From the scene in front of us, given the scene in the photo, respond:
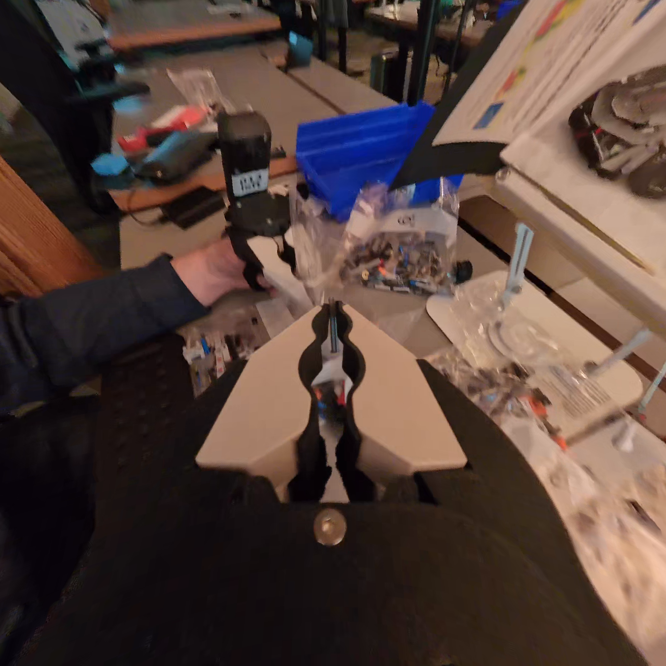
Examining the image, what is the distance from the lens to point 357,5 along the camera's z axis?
3.335m

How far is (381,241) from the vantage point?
44.7 cm

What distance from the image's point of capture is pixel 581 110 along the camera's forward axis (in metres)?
0.230

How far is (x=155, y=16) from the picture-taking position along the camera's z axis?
1419mm

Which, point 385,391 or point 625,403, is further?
point 625,403

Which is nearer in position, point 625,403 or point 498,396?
point 498,396

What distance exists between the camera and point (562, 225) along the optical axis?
223 mm

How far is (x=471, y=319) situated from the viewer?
1.270ft

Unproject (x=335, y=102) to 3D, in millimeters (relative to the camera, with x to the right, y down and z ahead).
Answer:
(9, -688, 833)

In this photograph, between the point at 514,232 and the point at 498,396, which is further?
the point at 514,232

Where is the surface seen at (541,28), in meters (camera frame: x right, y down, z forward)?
(0.230, -0.336, 0.309)

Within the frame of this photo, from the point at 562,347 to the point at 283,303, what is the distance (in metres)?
0.376

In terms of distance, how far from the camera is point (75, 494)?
15.02 inches

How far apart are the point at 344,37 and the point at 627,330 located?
3.729 m

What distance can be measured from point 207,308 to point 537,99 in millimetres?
445

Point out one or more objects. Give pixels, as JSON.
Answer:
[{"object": "thin dark lego rod", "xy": [333, 330]}]

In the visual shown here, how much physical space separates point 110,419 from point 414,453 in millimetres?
362

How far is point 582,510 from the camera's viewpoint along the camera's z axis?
239mm
